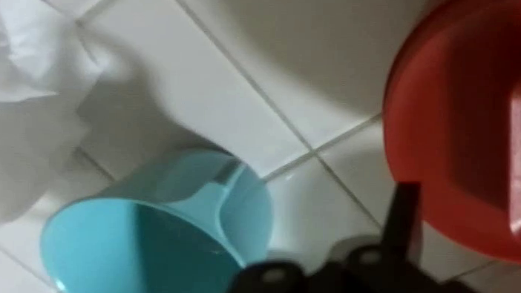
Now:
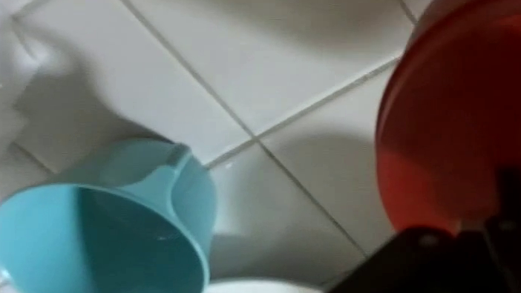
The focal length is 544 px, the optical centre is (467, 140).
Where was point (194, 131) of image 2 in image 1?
[252, 142]
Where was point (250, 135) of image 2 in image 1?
[308, 148]
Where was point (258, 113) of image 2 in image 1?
[317, 125]
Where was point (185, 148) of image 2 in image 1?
[237, 163]
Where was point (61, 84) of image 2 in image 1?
[122, 91]
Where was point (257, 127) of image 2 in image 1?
[316, 139]
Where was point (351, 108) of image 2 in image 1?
hidden
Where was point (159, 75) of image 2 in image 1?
[216, 83]
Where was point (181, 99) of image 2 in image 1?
[238, 108]
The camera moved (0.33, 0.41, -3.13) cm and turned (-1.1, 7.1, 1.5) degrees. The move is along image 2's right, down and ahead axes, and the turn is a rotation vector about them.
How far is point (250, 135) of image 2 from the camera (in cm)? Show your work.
Same point in image 1: (308, 148)
Lens distortion: small
Corrected for the turn = (308, 148) rotated by (1.1, -7.1, -1.5) degrees = (232, 143)
Shift in x = 232 - 250 = -18 px
Pixels from centre = 232 - 467 = -235 px
Depth = (focal length · move right - pixels from centre · move ahead) / shift = (544 · 0.33 - (-235) · (-3.13)) / (-18) = (179.52 - 735.55) / (-18) = -556.03 / (-18) = 30.9 cm
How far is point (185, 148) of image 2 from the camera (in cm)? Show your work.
Same point in image 1: (237, 163)
Lens distortion: small
Corrected for the turn = (237, 163) rotated by (1.1, -7.1, -1.5) degrees = (154, 161)
Shift in x = 154 - 185 = -31 px
Pixels from centre = 154 - 467 = -313 px
Depth = (focal length · move right - pixels from centre · move ahead) / shift = (544 · 0.33 - (-313) · (-3.13)) / (-31) = (179.52 - 979.69) / (-31) = -800.17 / (-31) = 25.8 cm
